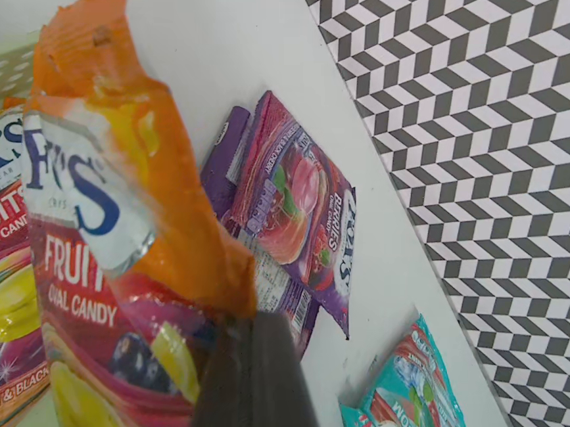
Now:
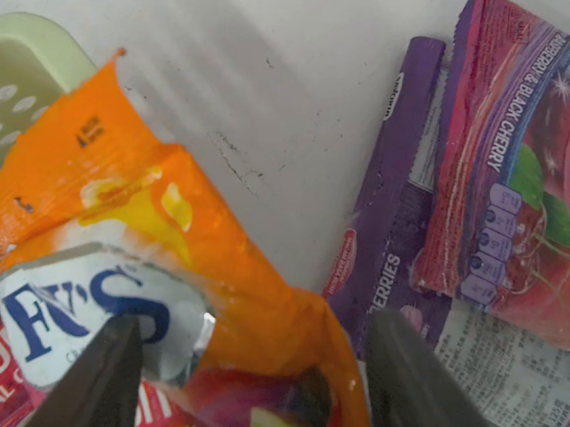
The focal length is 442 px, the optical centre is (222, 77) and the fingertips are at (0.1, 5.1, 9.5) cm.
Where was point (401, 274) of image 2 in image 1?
[220, 216]
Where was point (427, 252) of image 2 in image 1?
[234, 205]
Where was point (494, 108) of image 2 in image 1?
[269, 147]
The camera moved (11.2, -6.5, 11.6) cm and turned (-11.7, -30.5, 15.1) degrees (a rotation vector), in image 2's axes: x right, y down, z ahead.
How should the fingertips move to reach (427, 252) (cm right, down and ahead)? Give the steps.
Match in image 1: (234, 205)
Lens distortion: small
Corrected for the turn = (234, 205) rotated by (11.7, 30.5, -15.1) degrees = (519, 82)
Parallax in y = 82 - 252 = -170 px
Pixels from centre = 82 - 77 = 5 px
Depth = (focal length * move down - pixels from centre * move ahead) / parallax = (442 * (-6.5) - 5 * 11.6) / (-170) = (-2873 - 58) / (-170) = -2931 / (-170) = 17.2 cm
Right of the camera ~ 7.9 cm
Down from the camera ~ 6.3 cm
From the fingertips = (right, down, depth) - fingertips = (7.9, 6.3, 17.2) - (0.1, 5.1, 9.5) = (7.8, 1.2, 7.7) cm
If I closed now, would that point be between the fingertips? no
